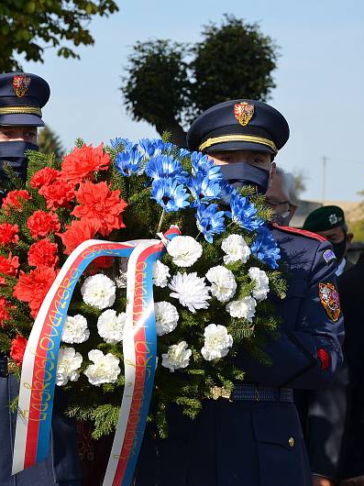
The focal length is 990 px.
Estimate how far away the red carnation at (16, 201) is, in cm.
293.0
